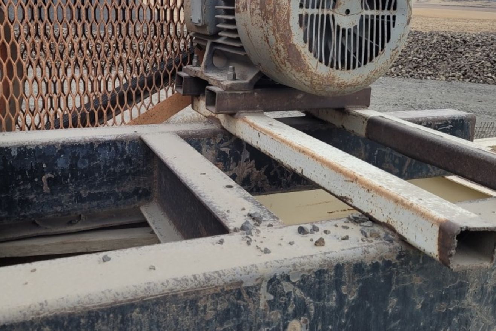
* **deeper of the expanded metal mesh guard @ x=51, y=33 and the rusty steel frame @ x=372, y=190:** the expanded metal mesh guard
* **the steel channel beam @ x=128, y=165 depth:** 214 centimeters
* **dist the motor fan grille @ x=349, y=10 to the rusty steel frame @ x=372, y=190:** 61 centimeters
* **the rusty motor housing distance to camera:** 185 centimeters
